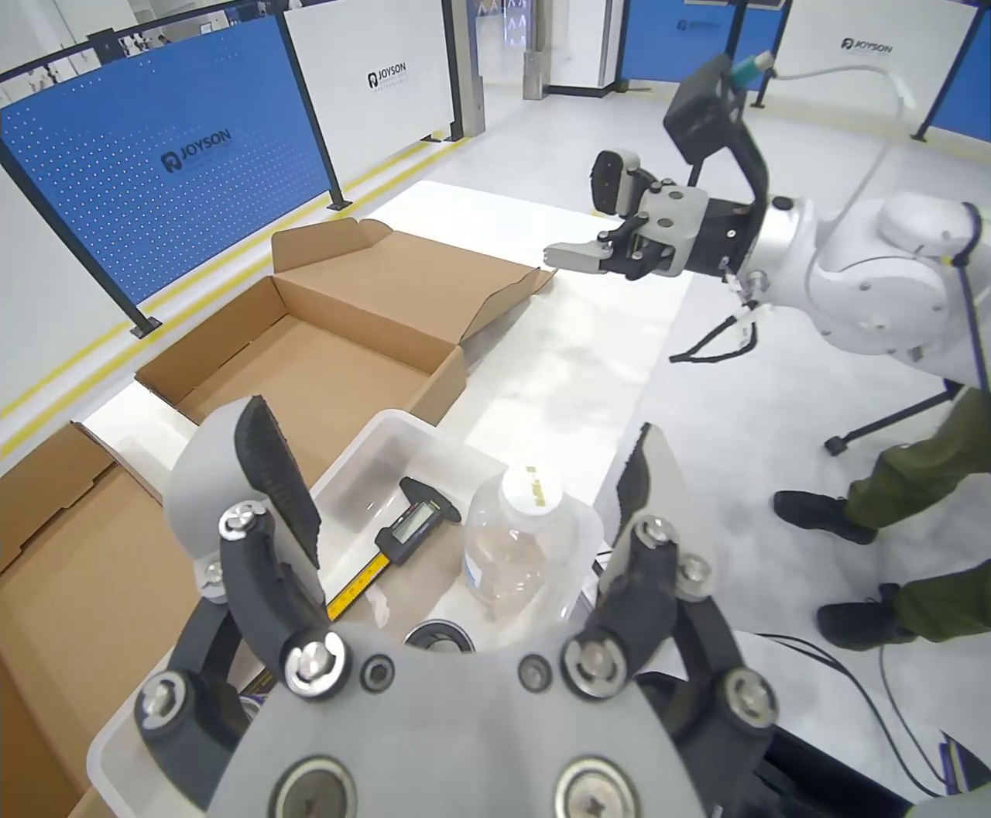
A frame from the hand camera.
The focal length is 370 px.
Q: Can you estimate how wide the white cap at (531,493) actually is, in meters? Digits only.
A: 0.027
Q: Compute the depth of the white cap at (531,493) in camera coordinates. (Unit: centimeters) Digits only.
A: 17.3
